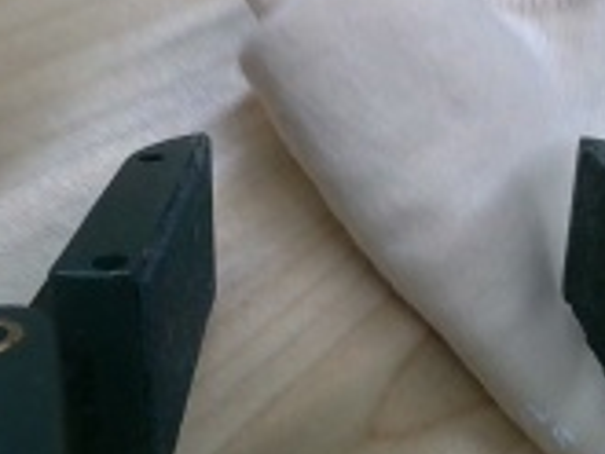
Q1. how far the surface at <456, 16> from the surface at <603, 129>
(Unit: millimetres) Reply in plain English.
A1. A straight line from the surface at <456, 16> to the surface at <603, 129> would be 26 millimetres long.

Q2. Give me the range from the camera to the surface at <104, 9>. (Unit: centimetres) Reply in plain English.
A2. The surface at <104, 9> is at a depth of 12.7 centimetres.

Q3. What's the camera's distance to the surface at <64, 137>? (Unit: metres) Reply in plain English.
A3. The surface at <64, 137> is at a depth of 0.118 metres.

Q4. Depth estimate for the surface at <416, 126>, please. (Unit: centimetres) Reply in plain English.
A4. The surface at <416, 126> sits 9.4 centimetres from the camera.

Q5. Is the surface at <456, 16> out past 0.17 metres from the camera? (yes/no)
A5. No

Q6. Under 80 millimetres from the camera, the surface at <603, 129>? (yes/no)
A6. No

